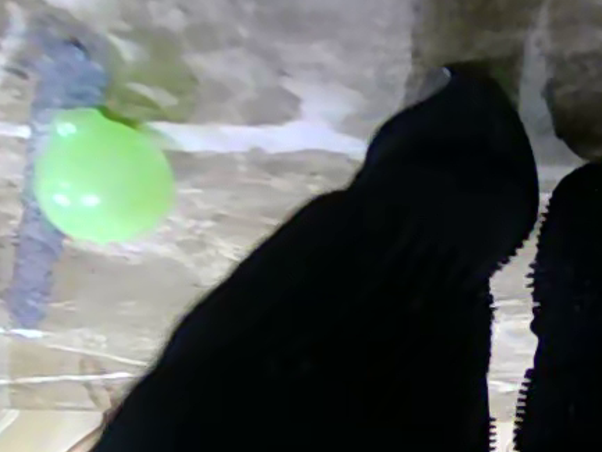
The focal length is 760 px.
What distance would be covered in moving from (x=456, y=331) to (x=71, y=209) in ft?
0.249

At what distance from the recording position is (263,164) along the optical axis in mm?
144

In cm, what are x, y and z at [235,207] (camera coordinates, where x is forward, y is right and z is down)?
(16.4, -1.1, -0.3)

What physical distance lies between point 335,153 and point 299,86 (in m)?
0.018

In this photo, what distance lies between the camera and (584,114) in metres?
0.109

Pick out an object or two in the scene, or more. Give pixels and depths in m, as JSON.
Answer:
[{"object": "round green candy", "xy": [103, 174], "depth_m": 0.131}]

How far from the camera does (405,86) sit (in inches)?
4.46

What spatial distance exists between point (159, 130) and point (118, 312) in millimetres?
121

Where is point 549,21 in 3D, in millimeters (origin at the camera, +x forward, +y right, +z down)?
(93, 31, -26)

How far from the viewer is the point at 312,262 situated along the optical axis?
0.074 meters

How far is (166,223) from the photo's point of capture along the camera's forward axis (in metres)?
0.177

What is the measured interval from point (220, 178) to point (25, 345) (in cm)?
18.4

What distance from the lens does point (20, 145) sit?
0.153 metres

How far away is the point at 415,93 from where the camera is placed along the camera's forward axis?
114mm

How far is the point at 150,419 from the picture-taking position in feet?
0.230
